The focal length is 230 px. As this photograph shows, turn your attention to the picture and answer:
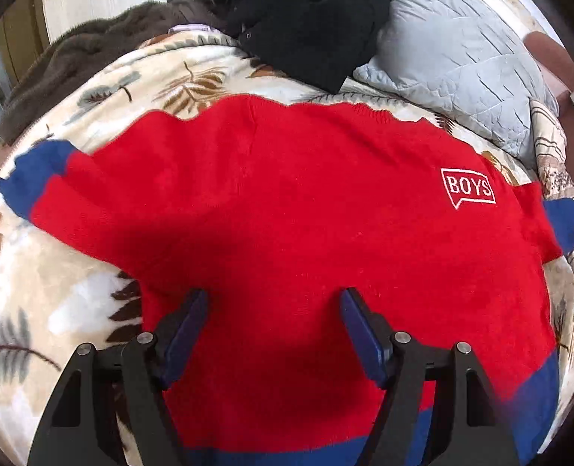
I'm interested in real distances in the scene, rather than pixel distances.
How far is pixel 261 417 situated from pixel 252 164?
0.15 metres

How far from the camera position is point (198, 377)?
0.09 metres

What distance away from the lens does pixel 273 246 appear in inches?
4.81

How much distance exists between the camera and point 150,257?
0.11 m

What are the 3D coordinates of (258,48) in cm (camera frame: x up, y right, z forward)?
(28.2, -3.9, 26.6)

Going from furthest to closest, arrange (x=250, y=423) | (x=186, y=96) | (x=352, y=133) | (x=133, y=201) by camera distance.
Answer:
(x=186, y=96) > (x=352, y=133) > (x=133, y=201) > (x=250, y=423)

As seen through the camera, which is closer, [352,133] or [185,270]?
[185,270]

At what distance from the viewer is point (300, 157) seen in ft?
0.51

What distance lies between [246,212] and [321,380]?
100 millimetres

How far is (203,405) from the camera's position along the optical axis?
0.08 meters

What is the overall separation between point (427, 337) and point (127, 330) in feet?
0.57

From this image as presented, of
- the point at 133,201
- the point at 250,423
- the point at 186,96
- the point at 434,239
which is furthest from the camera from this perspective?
the point at 186,96

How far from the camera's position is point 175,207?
0.411ft

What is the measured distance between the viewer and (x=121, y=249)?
102 mm

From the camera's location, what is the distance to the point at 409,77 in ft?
0.83

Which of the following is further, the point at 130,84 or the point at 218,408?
the point at 130,84

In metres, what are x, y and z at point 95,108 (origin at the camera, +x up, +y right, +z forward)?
(0.165, -0.250, 0.190)

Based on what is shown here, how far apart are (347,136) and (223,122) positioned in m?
0.10

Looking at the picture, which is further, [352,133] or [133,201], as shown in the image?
[352,133]

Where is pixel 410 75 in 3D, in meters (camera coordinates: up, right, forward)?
(0.235, 0.190, 0.249)

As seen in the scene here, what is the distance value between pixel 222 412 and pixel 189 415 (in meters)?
0.02

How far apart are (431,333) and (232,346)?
116mm

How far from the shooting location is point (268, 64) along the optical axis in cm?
30.6
